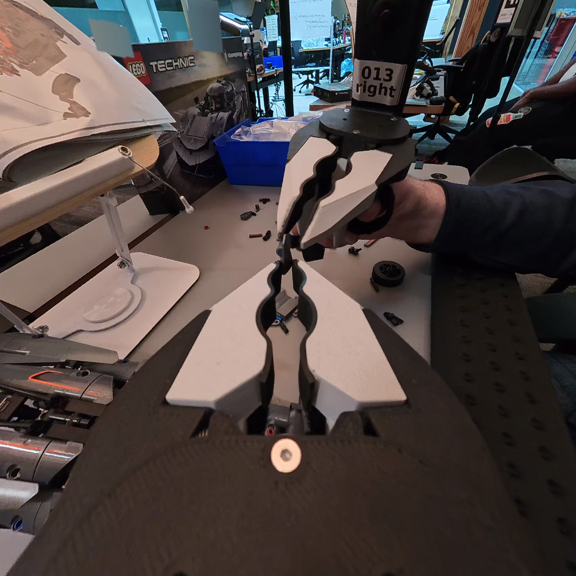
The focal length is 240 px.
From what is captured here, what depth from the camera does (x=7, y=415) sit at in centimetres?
16.4

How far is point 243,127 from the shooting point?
1.721 ft

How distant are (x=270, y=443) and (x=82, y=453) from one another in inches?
1.64

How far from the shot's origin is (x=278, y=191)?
0.57m

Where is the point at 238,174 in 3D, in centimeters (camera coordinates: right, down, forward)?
(-12.0, -27.7, 59.0)

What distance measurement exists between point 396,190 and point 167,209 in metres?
0.48

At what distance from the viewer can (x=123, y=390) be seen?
0.07m

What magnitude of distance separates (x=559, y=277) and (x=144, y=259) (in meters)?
0.60

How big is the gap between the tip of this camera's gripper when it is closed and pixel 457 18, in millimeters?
7039

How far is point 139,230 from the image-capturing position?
490 mm

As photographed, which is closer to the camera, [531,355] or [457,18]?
[531,355]

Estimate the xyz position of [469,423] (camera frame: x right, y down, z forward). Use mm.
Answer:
(44, 33, 58)

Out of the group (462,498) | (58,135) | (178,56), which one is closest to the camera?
(462,498)

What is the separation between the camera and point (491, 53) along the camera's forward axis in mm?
1746

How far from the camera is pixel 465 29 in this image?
2.62 metres

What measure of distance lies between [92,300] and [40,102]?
0.23m

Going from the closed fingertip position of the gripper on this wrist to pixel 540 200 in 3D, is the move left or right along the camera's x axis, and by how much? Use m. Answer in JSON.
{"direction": "right", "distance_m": 0.284}

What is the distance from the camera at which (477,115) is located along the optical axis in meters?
1.71

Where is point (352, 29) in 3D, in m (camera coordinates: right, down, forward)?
(0.420, -1.677, 1.570)

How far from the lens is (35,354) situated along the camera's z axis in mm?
197

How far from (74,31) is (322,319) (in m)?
0.49

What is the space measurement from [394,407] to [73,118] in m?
0.35

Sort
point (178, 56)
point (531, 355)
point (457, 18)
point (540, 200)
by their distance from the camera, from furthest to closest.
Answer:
point (457, 18) → point (178, 56) → point (540, 200) → point (531, 355)

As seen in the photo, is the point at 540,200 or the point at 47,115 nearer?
the point at 47,115

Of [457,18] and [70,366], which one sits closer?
[70,366]

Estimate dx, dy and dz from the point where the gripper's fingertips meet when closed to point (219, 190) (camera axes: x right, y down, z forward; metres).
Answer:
(-0.171, -0.227, 0.448)

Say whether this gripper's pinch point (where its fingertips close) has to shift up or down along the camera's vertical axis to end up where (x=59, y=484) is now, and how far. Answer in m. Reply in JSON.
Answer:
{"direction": "down", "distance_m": 0.148}
